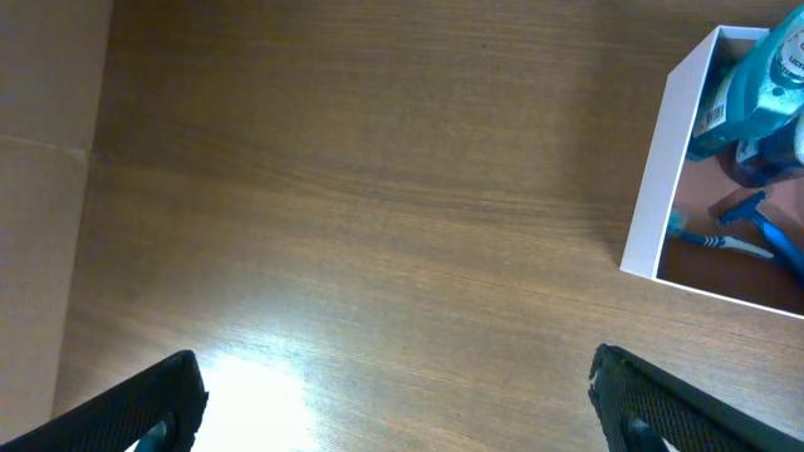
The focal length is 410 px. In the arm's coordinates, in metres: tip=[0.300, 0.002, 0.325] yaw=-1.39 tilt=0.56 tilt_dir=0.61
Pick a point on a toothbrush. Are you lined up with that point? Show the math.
Toothbrush: at (724, 242)
Going straight down, the gripper lands at: (486, 276)
Gap right in the picture ≈ 0.210 m
Gap up in the picture ≈ 0.037 m
Picture right, in the arm's axes = (cos(yaw), sin(yaw)) = (cos(-1.39), sin(-1.39)) = (0.180, -0.984)
Picture up, in the arm's axes = (-sin(yaw), cos(yaw)) = (0.984, 0.180)
Move = gap right · picture right + gap up · picture up = 0.210 · (0.180, -0.984) + 0.037 · (0.984, 0.180) = (0.074, -0.200) m
Target = tip + move = (0.300, 0.002) + (0.074, -0.200) = (0.374, -0.198) m
Length of the move = √(0.074² + (-0.200)²) = 0.213 m
Lined up (within 0.02 m)? 0.213 ≥ 0.02, so no
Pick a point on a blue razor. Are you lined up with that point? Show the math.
Blue razor: at (744, 212)
Going straight down, the gripper lands at: (486, 276)
Gap right in the picture ≈ 0.226 m
Gap up in the picture ≈ 0.063 m
Picture right, in the arm's axes = (cos(yaw), sin(yaw)) = (cos(-1.39), sin(-1.39)) = (0.180, -0.984)
Picture up, in the arm's axes = (-sin(yaw), cos(yaw)) = (0.984, 0.180)
Move = gap right · picture right + gap up · picture up = 0.226 · (0.180, -0.984) + 0.063 · (0.984, 0.180) = (0.103, -0.211) m
Target = tip + move = (0.300, 0.002) + (0.103, -0.211) = (0.403, -0.209) m
Length of the move = √(0.103² + (-0.211)²) = 0.235 m
Lined up (within 0.02 m)? 0.235 ≥ 0.02, so no
